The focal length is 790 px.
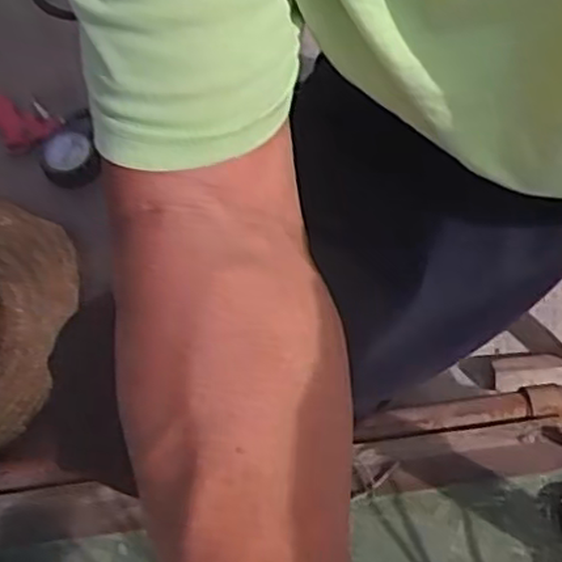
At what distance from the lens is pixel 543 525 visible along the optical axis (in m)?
0.499

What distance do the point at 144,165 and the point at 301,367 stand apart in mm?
94

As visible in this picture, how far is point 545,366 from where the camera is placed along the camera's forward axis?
79.2 cm

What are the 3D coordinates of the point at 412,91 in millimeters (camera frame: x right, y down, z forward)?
(50, -73, 300)

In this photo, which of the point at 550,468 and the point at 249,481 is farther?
the point at 550,468

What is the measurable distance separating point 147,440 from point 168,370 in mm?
25

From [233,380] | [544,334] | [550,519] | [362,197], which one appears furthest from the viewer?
[544,334]

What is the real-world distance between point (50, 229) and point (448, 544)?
0.690 meters

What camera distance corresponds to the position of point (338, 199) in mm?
398

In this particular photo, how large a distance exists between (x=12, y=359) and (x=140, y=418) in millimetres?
680

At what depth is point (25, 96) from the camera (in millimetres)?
1123

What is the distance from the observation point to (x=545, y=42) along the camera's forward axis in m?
0.253

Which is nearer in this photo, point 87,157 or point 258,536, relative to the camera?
point 258,536

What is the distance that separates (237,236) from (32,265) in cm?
77.2

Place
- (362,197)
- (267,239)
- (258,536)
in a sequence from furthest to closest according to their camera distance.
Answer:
(362,197) > (267,239) > (258,536)

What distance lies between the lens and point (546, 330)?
2.761ft

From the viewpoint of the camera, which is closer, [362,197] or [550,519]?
[362,197]

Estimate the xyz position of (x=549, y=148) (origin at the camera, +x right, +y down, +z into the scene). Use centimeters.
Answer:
(10.3, -5.1, 29.6)

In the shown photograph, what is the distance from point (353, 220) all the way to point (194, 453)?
0.608ft

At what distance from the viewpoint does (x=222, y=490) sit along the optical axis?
24.0cm

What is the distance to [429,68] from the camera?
0.960ft

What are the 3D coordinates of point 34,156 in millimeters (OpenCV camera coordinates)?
(-335, -170, 1086)

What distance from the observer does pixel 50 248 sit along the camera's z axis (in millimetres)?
993
